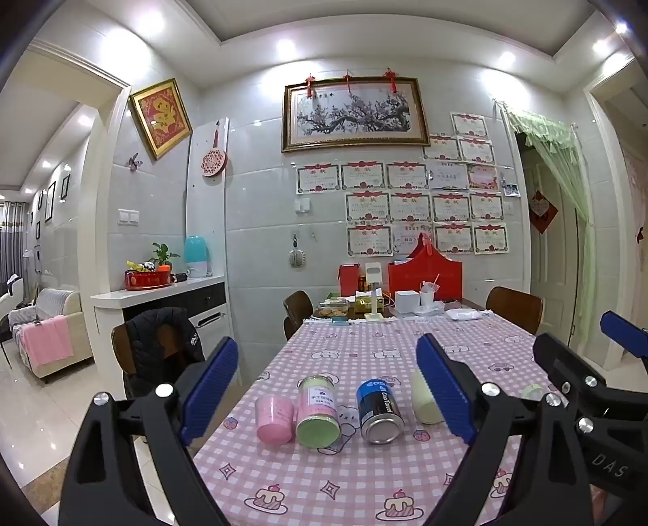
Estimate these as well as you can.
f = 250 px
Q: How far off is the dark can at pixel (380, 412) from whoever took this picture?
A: around 12.2 in
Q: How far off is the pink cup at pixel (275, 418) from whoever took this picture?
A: around 12.6 in
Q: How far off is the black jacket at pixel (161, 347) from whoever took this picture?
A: around 32.5 in
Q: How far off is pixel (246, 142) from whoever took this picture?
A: around 60.8 in
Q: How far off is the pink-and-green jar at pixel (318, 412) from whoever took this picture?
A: around 12.5 in
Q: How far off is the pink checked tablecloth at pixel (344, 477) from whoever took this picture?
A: around 9.7 in
